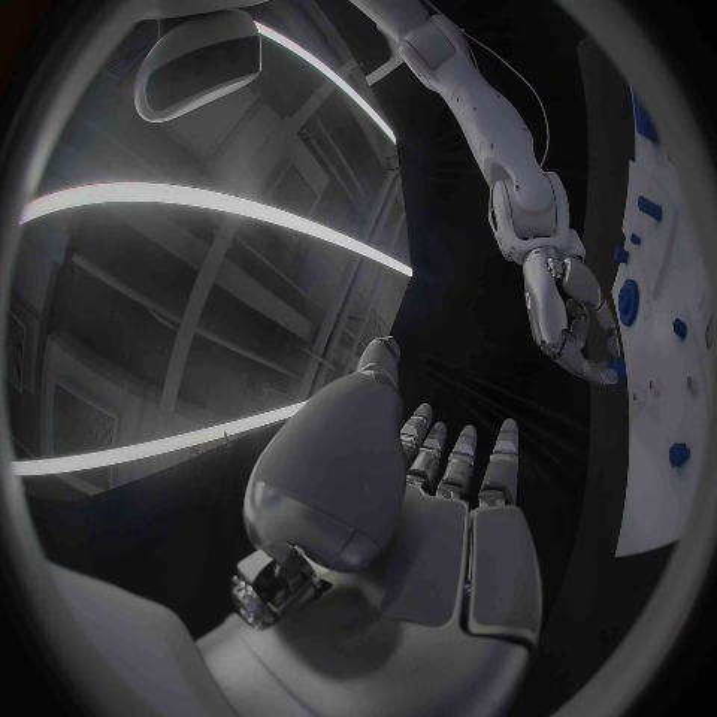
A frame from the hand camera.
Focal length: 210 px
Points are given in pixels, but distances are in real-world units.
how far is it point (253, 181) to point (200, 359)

1.70 meters

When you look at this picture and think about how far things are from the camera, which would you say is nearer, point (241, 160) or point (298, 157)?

point (241, 160)

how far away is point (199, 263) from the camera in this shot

1.51 meters

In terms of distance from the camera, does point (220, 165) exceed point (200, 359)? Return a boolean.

false

